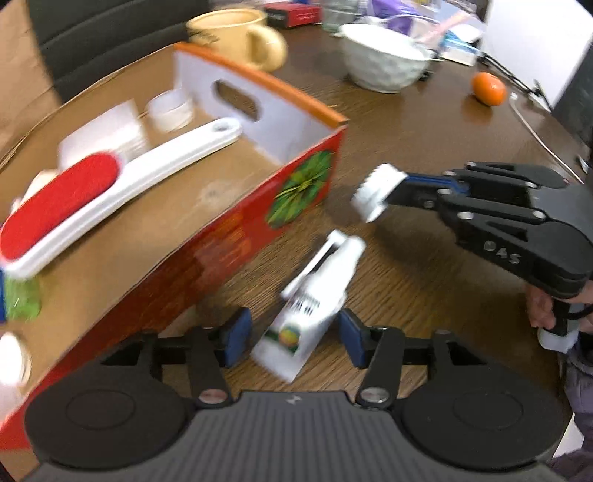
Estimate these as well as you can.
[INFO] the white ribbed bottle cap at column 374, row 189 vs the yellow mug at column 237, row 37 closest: The white ribbed bottle cap.
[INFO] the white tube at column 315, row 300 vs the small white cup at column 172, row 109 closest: The white tube.
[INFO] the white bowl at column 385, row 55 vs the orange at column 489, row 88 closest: The white bowl.
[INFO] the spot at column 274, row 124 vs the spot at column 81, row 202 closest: The spot at column 81, row 202.
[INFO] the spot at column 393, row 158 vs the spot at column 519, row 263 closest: The spot at column 519, row 263.
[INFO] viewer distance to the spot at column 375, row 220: 0.21 m.
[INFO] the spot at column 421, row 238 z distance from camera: 0.20 m.
